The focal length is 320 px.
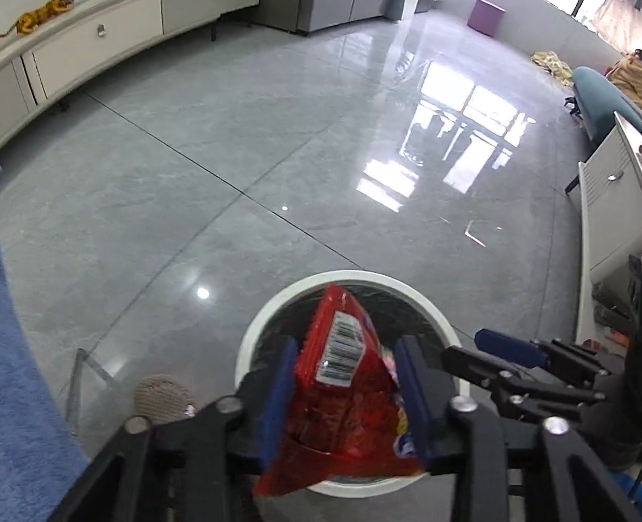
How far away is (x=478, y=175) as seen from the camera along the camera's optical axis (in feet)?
3.057

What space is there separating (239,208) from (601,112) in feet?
5.172

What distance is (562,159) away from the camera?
1.152 m

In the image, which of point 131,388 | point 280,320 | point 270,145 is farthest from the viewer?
point 270,145

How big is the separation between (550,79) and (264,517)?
11.345ft

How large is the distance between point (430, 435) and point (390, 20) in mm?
2532

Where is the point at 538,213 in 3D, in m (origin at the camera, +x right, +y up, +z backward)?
(0.738, 0.165, -0.893)

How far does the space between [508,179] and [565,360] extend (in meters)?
0.995

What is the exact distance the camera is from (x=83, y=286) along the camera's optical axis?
1.876 ft

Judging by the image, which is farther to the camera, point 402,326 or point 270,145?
point 270,145

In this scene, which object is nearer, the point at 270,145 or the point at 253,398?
the point at 253,398

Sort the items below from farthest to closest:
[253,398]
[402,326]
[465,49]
[465,49], [402,326], [253,398]

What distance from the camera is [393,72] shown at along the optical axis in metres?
1.255

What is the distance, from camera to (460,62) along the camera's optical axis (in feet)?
5.084

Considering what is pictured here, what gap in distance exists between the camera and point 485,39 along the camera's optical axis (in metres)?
2.168

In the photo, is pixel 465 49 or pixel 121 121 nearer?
pixel 121 121

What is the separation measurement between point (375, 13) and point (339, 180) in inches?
65.79

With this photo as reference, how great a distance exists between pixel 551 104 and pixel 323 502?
8.108 feet

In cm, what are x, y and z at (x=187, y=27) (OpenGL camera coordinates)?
(-62.9, 104.2, -105.6)

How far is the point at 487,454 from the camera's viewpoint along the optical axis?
0.057 m

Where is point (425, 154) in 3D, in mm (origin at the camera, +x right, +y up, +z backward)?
(331, 344, -940)

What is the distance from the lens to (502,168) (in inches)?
38.90

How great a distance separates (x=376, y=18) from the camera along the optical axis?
69.86 inches
